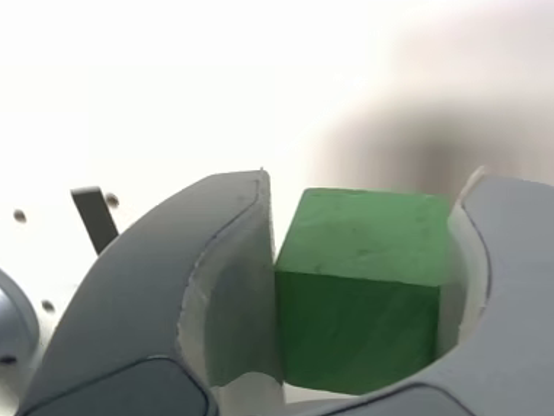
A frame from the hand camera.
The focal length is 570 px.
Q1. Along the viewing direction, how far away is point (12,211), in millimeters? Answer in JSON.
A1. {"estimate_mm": 341}

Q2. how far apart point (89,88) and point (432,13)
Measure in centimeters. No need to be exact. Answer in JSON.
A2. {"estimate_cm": 17}

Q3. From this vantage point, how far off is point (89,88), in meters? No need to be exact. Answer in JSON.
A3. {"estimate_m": 0.30}

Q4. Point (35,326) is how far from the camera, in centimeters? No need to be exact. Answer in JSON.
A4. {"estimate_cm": 38}

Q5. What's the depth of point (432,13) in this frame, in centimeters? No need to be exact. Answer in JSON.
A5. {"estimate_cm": 25}

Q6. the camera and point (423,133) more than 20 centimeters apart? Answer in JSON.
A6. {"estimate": true}

